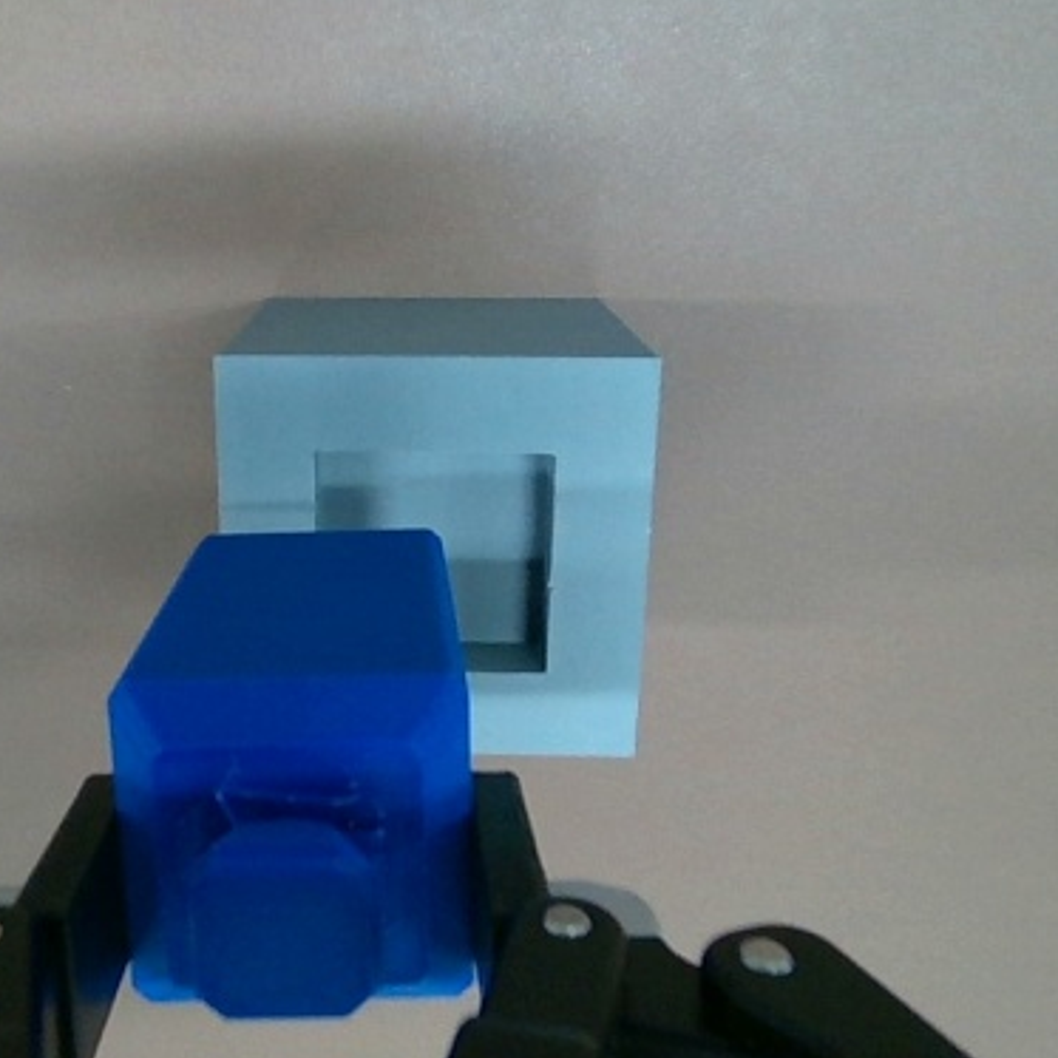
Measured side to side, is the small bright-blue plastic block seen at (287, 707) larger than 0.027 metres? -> yes
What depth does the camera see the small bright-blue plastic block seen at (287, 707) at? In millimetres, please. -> 137 millimetres
